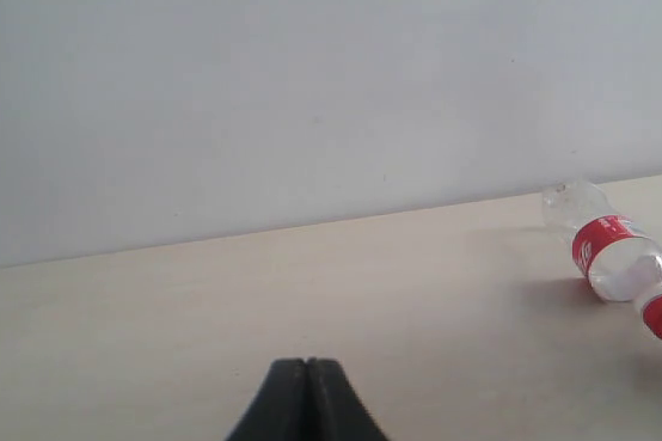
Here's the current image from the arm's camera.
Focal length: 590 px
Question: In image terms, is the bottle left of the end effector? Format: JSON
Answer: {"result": false}

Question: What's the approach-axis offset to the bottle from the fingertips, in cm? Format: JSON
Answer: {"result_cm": 33.9}

